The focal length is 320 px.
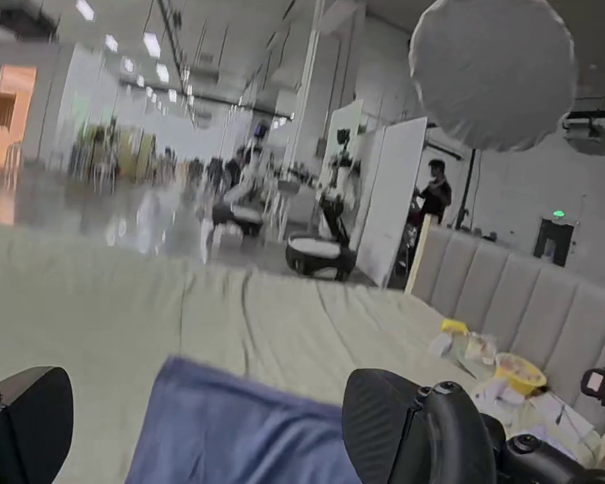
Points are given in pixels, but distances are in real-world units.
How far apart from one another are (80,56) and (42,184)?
11.497ft

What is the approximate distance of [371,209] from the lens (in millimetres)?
3925

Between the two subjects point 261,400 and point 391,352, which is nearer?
point 261,400

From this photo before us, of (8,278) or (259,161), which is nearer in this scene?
(8,278)

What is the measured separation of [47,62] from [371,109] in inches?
288.55

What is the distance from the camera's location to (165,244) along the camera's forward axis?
3.174 metres

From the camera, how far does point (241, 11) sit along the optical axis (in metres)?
6.495

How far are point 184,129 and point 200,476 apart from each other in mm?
7820

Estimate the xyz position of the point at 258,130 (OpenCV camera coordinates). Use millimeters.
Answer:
(-559, -1538, 4279)

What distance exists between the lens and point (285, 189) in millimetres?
4457

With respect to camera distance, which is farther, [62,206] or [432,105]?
[62,206]

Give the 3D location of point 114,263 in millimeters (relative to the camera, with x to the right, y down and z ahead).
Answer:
(-597, 75, 918)

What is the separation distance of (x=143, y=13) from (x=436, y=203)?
7032 millimetres

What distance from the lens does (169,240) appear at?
10.995 ft

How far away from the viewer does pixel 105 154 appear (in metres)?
5.426

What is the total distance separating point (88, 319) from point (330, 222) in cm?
295.1

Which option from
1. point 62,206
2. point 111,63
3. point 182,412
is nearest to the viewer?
point 182,412

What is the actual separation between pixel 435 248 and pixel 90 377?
4.663 feet

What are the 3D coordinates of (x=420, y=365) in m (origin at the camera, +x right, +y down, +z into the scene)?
(0.342, 0.337, 0.845)

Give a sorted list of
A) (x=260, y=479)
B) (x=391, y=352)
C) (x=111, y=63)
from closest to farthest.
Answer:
(x=260, y=479), (x=391, y=352), (x=111, y=63)

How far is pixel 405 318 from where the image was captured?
120.5cm

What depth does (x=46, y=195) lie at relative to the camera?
3.506m

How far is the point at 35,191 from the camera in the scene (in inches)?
139.93
